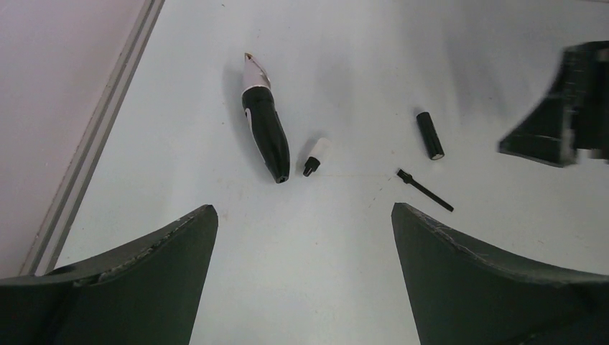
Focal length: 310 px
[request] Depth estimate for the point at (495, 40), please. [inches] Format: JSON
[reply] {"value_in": 20}
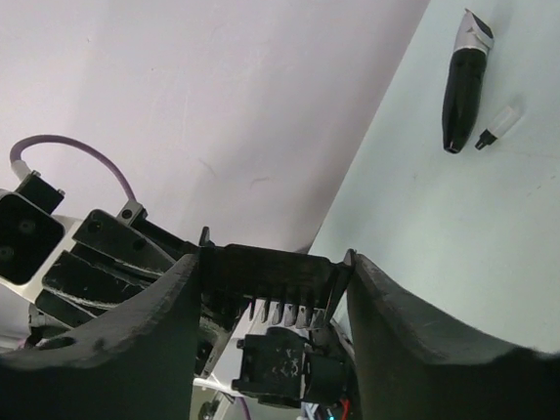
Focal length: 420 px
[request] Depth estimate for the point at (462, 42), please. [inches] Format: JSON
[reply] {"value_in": 20}
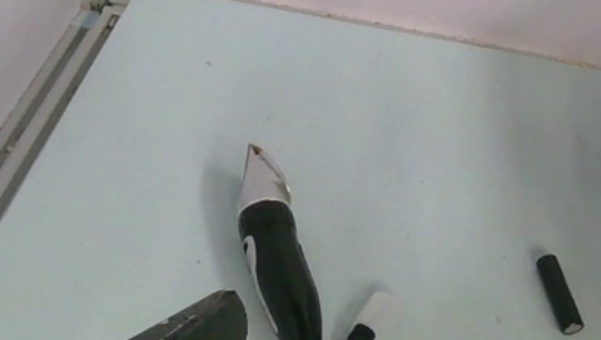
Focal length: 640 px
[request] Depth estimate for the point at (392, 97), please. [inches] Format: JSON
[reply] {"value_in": 25}
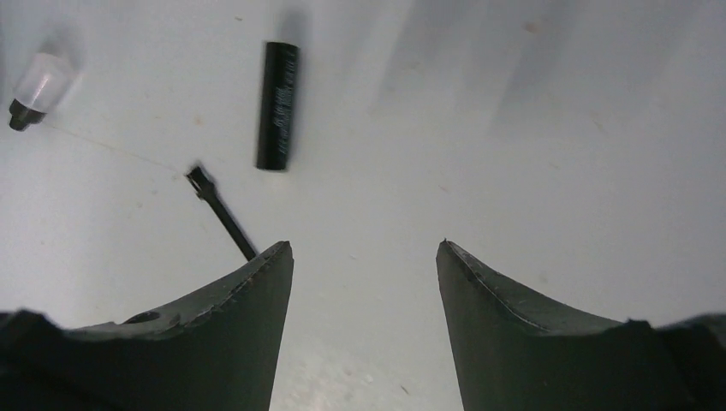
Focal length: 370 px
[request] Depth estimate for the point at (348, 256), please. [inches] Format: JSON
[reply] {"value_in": 8}
